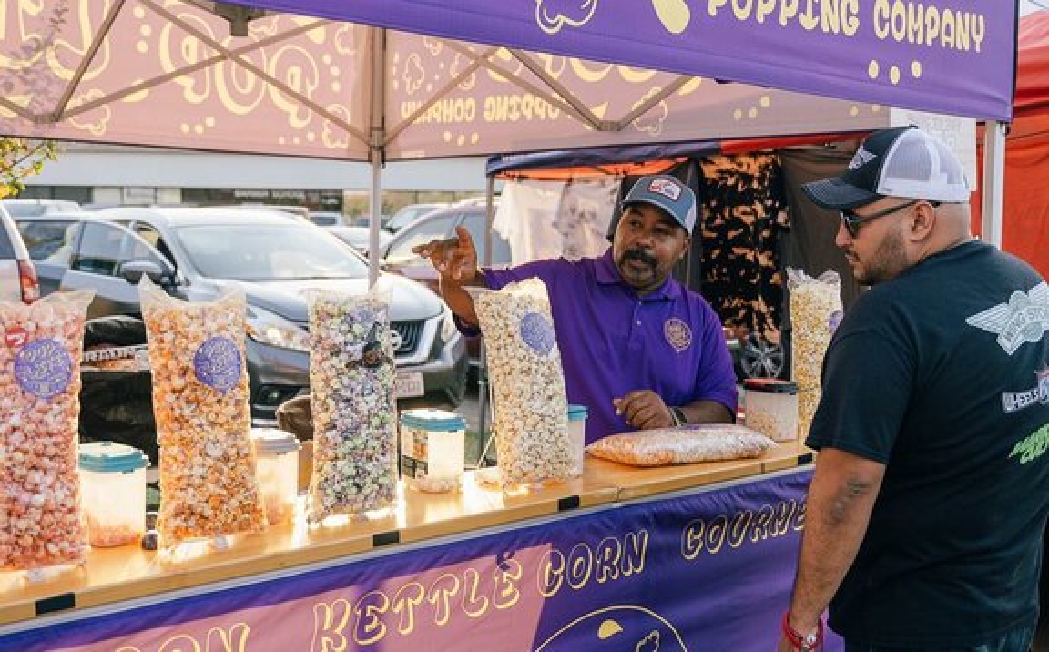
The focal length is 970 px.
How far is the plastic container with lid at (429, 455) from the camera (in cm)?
206.8
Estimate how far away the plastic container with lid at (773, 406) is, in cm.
275.6
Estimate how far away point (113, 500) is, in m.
1.642
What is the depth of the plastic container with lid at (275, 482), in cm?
181.2
